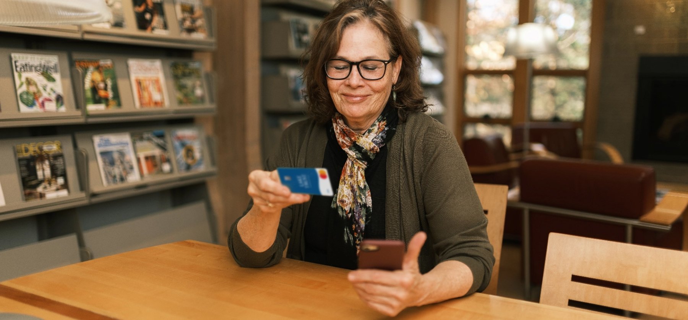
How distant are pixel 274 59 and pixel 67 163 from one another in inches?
76.3

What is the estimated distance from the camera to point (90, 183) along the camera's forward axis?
2.51 metres

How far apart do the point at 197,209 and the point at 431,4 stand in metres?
5.20

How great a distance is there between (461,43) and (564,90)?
5.04 ft

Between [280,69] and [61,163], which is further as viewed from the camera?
[280,69]

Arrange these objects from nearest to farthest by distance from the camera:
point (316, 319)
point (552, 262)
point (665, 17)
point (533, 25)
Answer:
1. point (316, 319)
2. point (552, 262)
3. point (533, 25)
4. point (665, 17)

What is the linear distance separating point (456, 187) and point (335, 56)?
507 millimetres

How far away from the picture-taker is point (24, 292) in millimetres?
1202

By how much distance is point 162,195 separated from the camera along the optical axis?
10.8ft

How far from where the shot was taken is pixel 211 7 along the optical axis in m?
3.16

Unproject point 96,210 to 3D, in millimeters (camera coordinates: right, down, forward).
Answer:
(-1368, 280, 2812)

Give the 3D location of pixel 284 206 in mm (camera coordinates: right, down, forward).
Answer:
(-138, 108, 1176)

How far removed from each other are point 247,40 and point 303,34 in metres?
0.58

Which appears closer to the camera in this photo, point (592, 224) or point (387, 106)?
point (387, 106)

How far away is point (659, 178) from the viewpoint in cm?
610

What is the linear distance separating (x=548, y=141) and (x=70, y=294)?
18.2 ft

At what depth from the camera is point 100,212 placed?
2838 millimetres

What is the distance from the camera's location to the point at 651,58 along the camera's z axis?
6039 mm

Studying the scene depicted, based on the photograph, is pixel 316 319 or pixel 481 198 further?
pixel 481 198

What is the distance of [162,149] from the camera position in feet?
9.74

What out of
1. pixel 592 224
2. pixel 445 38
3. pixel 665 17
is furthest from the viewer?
pixel 445 38

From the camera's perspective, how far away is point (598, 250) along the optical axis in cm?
124

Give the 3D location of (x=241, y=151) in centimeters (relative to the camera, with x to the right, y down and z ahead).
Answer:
(-73, -6, 364)
